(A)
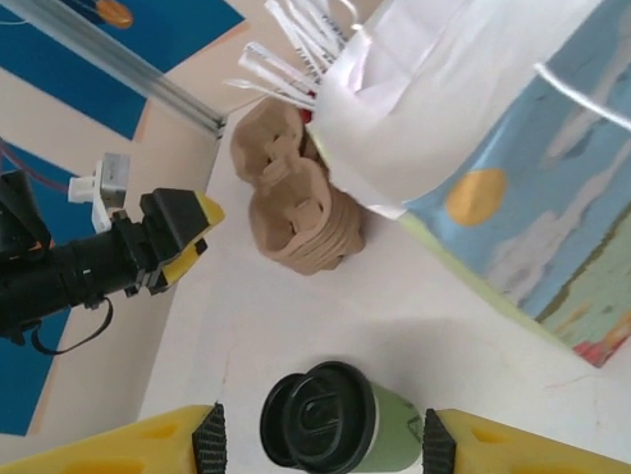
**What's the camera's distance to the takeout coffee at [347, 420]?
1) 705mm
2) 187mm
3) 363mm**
3

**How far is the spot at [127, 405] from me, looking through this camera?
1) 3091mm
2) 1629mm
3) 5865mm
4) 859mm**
4

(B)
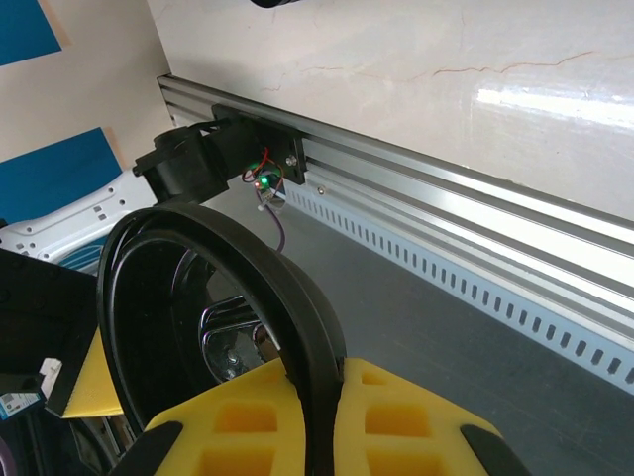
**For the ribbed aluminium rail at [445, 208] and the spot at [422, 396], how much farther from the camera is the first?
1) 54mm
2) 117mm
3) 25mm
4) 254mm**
4

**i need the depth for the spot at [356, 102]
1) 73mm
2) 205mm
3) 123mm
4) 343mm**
4

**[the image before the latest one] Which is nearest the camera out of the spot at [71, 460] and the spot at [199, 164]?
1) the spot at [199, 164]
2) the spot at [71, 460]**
2

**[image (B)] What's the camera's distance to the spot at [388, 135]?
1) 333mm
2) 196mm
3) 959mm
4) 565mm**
1

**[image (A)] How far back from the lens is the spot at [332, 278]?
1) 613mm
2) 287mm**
1

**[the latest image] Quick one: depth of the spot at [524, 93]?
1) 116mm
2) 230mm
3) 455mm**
2

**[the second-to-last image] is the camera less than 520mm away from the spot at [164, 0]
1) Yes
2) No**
2

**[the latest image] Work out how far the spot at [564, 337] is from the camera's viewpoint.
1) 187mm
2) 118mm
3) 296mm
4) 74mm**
3

